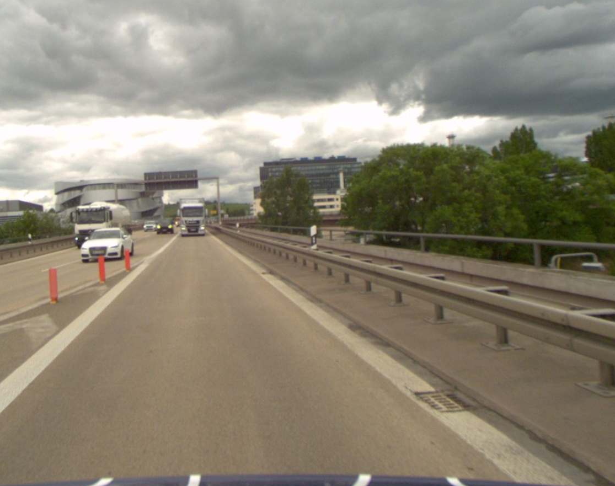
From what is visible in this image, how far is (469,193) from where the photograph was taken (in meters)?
74.5

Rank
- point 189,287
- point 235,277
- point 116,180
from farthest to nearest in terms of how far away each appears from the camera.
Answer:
point 116,180, point 235,277, point 189,287

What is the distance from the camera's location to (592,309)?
577 cm

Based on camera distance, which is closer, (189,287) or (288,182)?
(189,287)

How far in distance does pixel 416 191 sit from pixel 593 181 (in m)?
25.2

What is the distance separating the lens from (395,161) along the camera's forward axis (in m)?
77.7

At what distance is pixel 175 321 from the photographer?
8.19 meters

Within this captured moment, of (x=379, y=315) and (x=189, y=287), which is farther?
(x=189, y=287)

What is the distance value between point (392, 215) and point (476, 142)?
17245 millimetres

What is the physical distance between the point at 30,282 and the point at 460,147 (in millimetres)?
73168

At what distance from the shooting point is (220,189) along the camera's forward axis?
240 feet

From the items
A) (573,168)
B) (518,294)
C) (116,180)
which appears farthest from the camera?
(573,168)

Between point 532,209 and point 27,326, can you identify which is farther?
point 532,209

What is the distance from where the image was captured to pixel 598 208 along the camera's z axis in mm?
85400

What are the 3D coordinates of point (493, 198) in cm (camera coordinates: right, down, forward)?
(2580, -666, 8091)

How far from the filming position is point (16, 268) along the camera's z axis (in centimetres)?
1996

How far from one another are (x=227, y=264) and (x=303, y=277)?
5.52 metres

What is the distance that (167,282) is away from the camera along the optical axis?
13.2m

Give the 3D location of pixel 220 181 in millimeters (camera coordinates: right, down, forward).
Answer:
(-13315, -9059, 73262)

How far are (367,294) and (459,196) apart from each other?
75271 millimetres

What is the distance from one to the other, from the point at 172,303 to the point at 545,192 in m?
83.1

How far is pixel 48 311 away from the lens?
883 cm

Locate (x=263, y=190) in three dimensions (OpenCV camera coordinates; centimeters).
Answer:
(-671, -753, 7122)
